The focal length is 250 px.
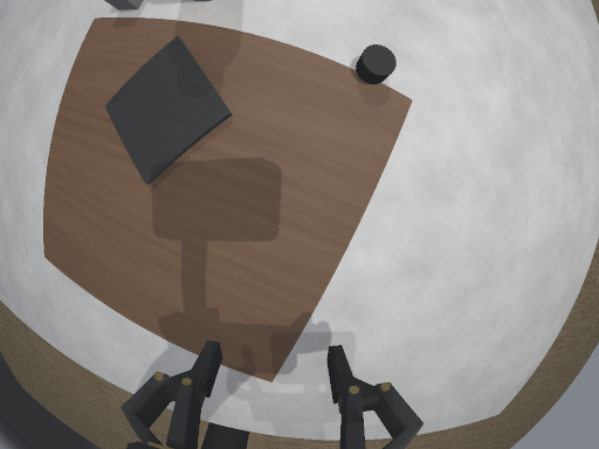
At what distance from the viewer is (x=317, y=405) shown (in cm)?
22.0

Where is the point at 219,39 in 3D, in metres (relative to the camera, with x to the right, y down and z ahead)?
(-0.058, -0.133, 0.137)

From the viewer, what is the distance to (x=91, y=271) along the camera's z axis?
18.4cm

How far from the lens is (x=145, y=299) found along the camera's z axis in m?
0.19

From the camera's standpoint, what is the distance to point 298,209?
0.549 feet

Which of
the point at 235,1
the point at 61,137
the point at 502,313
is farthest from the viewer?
the point at 502,313

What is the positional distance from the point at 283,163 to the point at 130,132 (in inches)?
4.73

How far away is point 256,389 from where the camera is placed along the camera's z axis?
0.21 m

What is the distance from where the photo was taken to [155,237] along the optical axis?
17.4cm

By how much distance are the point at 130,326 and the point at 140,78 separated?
0.757 feet

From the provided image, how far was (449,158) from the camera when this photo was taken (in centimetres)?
15.6

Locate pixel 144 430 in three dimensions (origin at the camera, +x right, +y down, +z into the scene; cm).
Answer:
(-6.0, 8.0, 5.9)

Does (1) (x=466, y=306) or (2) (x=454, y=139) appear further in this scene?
(1) (x=466, y=306)

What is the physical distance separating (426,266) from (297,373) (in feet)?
0.50

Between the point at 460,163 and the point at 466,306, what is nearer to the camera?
the point at 460,163

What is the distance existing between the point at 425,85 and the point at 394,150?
0.06m

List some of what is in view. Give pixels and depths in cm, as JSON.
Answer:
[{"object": "tile", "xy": [165, 109], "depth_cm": 14.3}, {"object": "cap", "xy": [376, 64], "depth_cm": 12.4}]

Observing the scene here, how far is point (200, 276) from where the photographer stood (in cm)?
18.1
